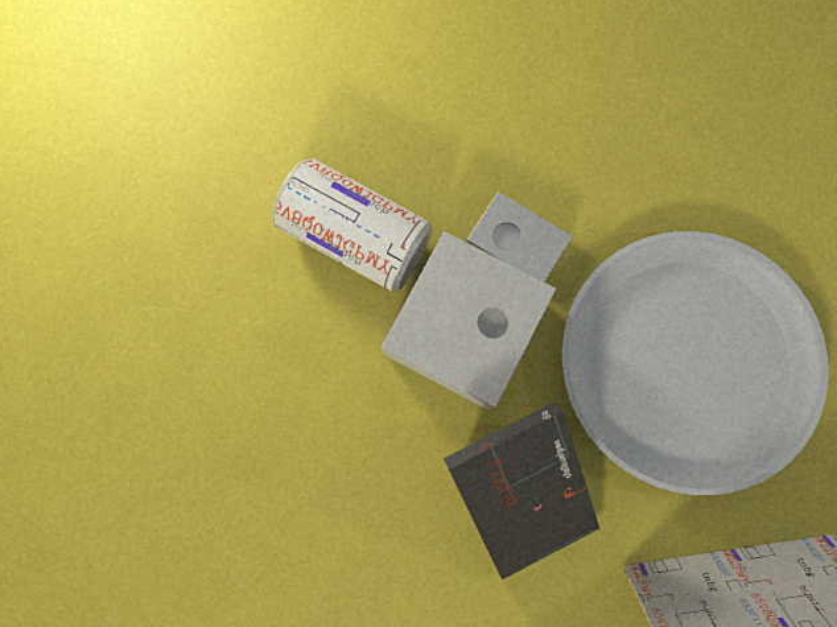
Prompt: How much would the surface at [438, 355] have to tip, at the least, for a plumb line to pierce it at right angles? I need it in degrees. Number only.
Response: 0

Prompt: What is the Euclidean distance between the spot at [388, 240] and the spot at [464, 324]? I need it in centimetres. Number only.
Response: 8.9

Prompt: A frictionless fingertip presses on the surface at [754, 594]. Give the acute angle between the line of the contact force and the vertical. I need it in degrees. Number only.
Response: 57

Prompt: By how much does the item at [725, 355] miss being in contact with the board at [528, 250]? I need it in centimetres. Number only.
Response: 2.9

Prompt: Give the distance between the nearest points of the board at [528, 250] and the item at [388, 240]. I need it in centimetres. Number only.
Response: 3.3

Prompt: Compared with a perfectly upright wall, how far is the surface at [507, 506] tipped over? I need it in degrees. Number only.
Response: 48

